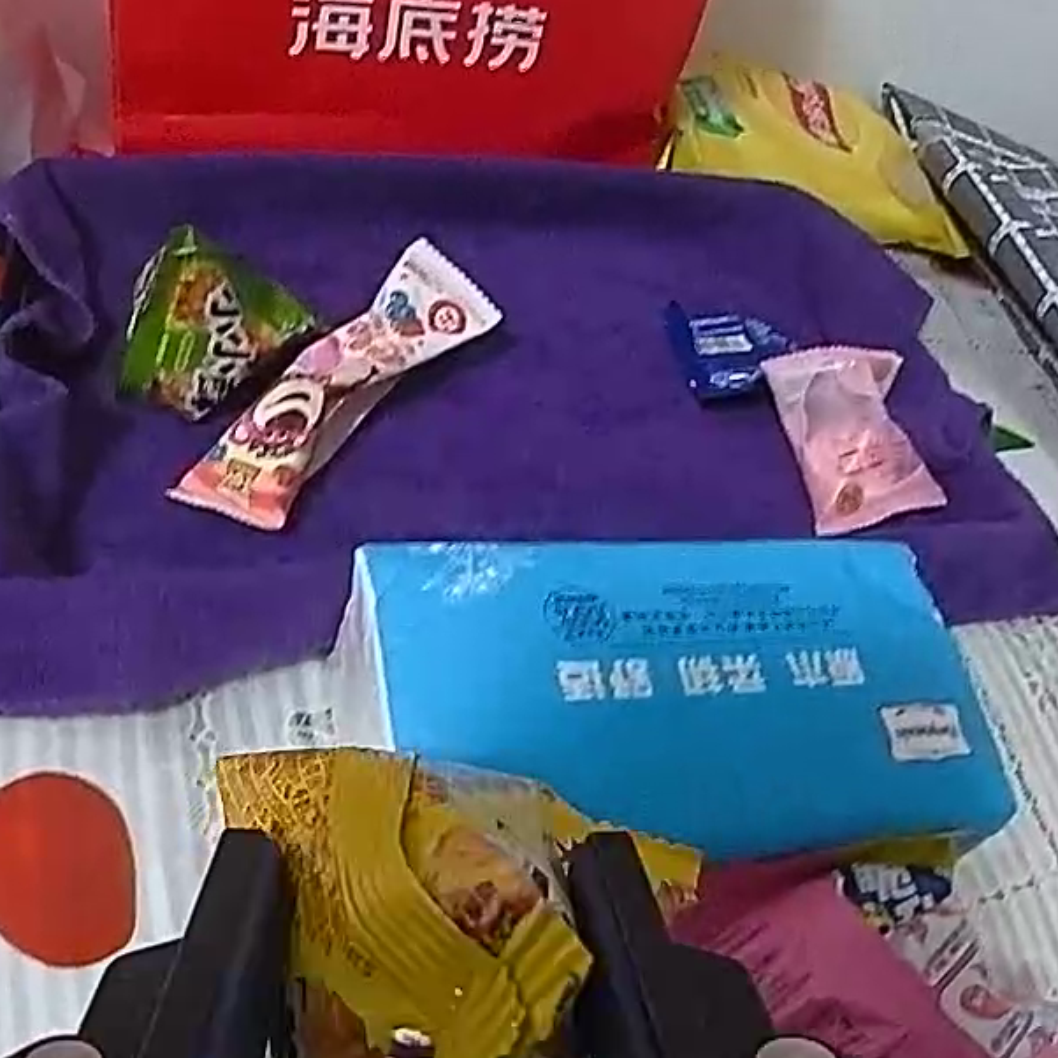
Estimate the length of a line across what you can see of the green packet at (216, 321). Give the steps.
Real span ≈ 5.2 cm
Opposite edges: (160, 407), (252, 266)
Apparent span = sqrt((252 - 160)^2 + (407 - 266)^2) = 168 px
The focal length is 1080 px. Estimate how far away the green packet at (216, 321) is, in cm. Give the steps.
Distance from the camera = focal length * real span / apparent span = 1080 * 5.2 / 168 = 33.4 cm
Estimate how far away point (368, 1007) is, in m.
0.099
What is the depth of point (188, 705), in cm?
28.1
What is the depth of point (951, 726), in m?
0.242
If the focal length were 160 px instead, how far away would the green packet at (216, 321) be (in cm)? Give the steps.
Distance from the camera = focal length * real span / apparent span = 160 * 5.2 / 168 = 5.0 cm
